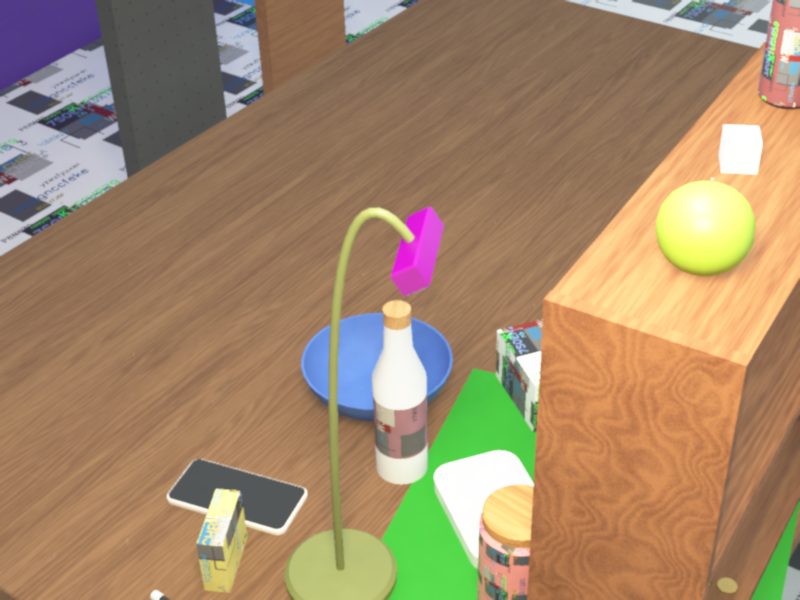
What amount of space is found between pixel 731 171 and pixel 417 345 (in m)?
0.61

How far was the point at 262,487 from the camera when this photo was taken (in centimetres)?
142.2

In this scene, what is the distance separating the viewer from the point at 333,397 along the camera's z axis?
45.67 inches

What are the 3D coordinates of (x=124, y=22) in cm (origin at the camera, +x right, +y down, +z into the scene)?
(-47.8, -48.1, 215.6)

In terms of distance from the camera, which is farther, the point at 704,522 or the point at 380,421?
the point at 380,421

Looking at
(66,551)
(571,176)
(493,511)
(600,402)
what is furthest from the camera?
(571,176)

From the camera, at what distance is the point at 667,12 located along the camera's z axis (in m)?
3.97

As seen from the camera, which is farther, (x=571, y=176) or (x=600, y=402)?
(x=571, y=176)

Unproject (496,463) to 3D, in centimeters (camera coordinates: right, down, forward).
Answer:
(11.3, 19.1, 144.9)

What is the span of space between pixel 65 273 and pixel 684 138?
3.288ft

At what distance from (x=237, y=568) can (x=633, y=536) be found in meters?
0.50

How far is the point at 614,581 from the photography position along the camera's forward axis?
1054mm

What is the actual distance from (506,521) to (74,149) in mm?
2469

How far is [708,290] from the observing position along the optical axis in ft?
3.06

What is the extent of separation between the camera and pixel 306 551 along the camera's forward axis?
132.9cm

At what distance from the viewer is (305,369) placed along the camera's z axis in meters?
1.52

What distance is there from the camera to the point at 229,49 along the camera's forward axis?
3.83m
